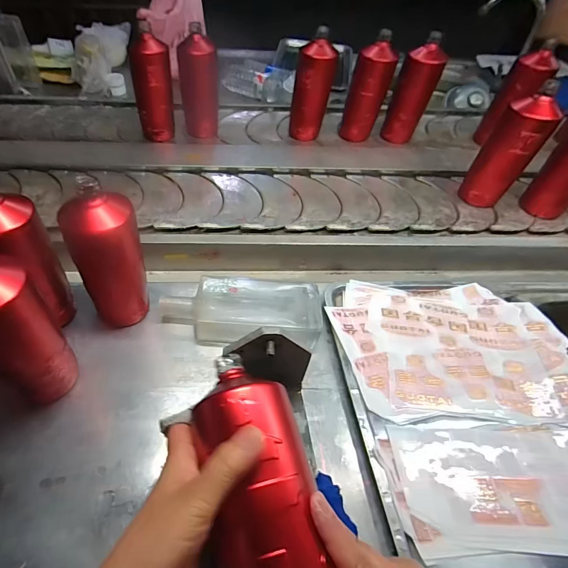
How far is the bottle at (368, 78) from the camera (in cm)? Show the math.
Edges: (387, 28), (351, 142)
True size ≈ 27.4 cm
Apparent size = √((387 − 351)² + (142 − 28)²) = 120 px
Focal length ≈ 350 px
Distance from the camera = focal length × true size / apparent size = 350 × 27.4 / 120 = 79.9 cm
